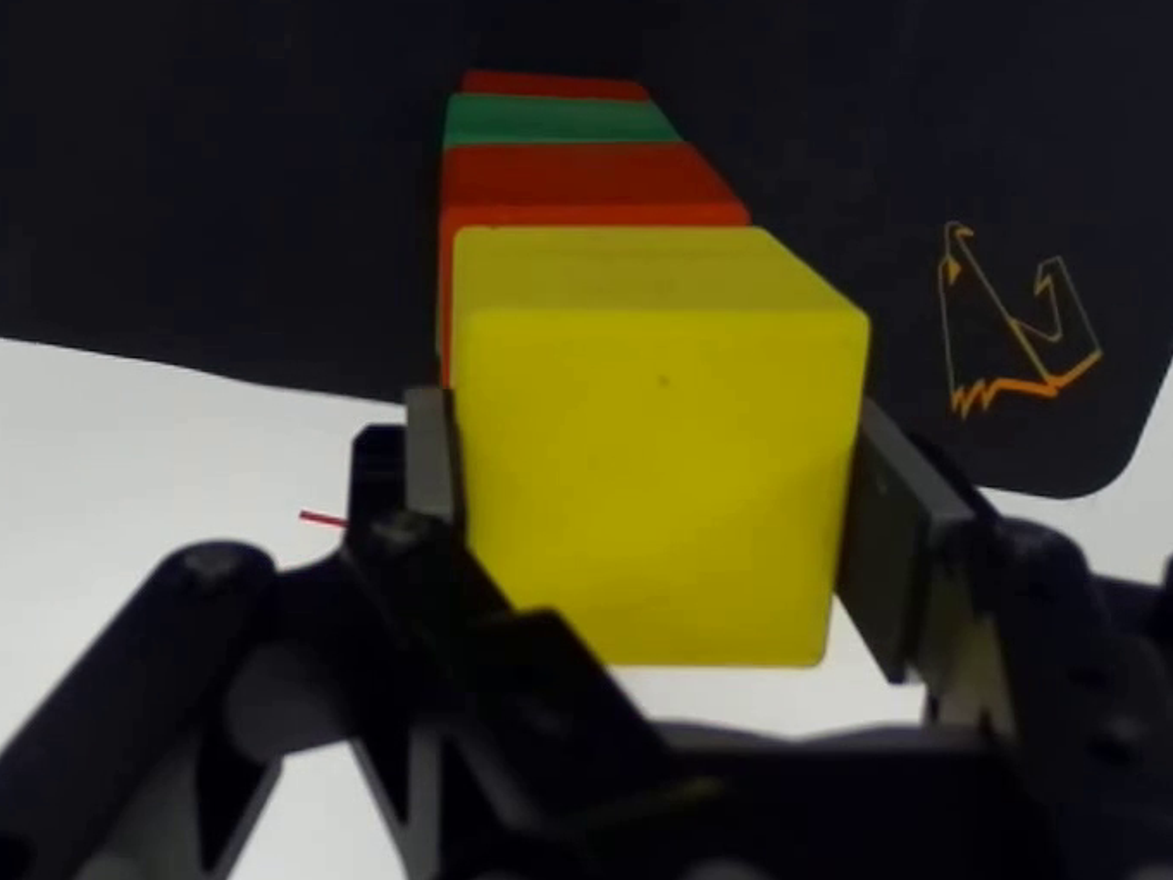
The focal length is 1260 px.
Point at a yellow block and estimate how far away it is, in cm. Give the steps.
Location: (664, 348)
Edge pixels: (462, 446), (851, 446)
Apparent size = 851 - 462 = 389 px
Physical size ≈ 4.9 cm
Depth = focal length * physical size / apparent size = 1260 * 4.9 / 389 = 15.9 cm
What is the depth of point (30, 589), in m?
0.42
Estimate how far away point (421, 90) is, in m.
0.35
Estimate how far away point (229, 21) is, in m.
0.35
